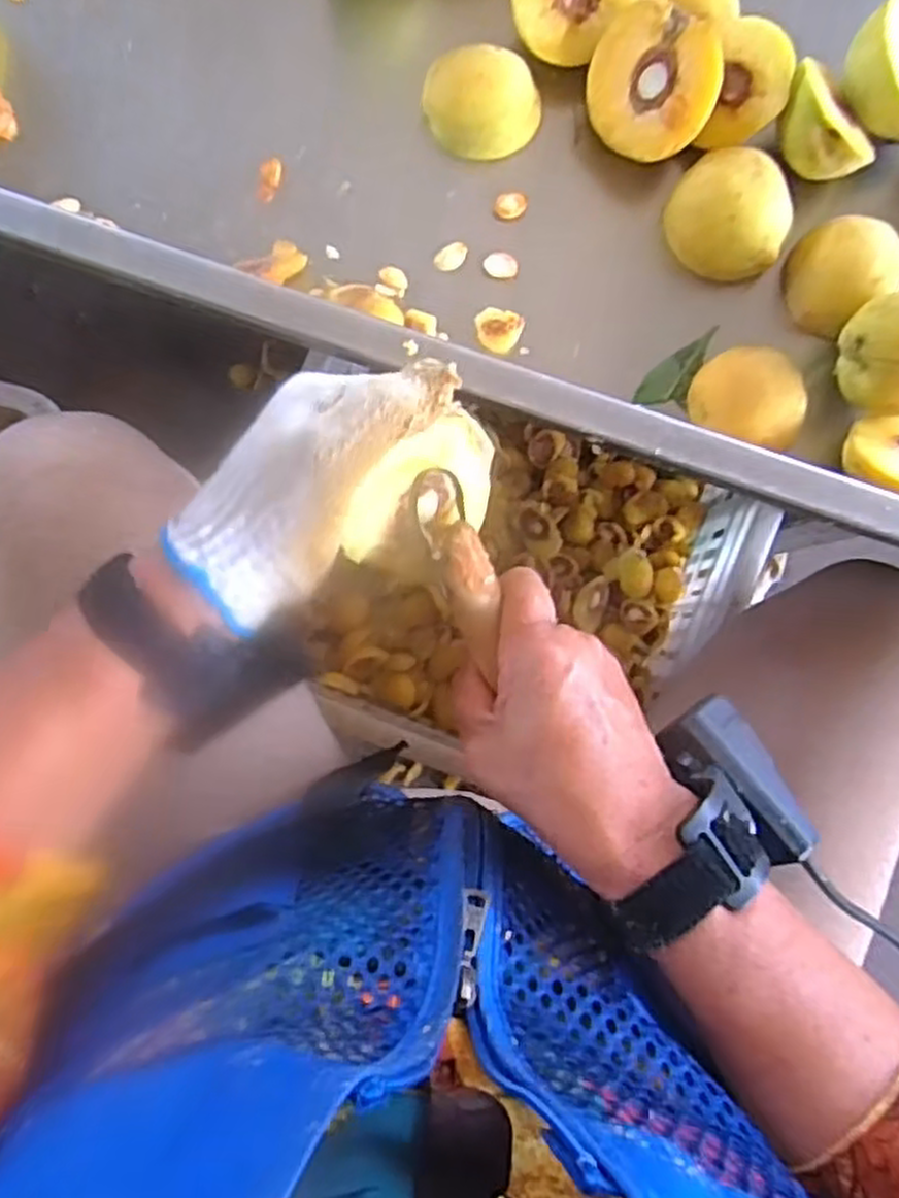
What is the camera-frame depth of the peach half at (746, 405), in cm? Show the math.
Opposite edges: (685, 400), (808, 400)
True span across the line of sight ≈ 6.6 cm
Span in pixels = 808 - 685 = 123 px
Focal length ≈ 790 px
Distance = focal length * true span / span in pixels = 790 * 6.6 / 123 = 42.4 cm
